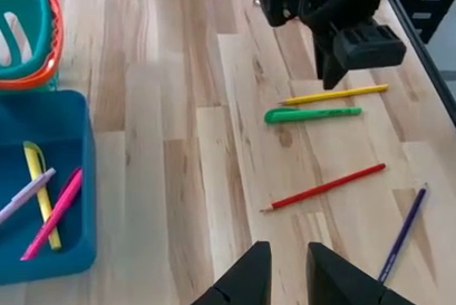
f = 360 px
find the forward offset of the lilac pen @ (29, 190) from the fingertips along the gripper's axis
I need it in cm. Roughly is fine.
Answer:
25cm
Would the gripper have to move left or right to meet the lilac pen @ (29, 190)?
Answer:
Left
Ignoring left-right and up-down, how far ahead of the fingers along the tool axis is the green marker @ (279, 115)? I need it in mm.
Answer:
391mm
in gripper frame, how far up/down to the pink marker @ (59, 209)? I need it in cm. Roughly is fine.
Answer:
Down by 8cm
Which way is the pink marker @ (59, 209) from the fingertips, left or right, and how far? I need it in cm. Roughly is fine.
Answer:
Left by 22cm
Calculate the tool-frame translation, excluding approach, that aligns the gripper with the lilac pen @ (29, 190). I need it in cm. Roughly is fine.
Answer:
Left by 25cm, down by 6cm
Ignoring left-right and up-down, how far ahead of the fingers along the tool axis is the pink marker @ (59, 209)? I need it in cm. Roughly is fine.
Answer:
25cm
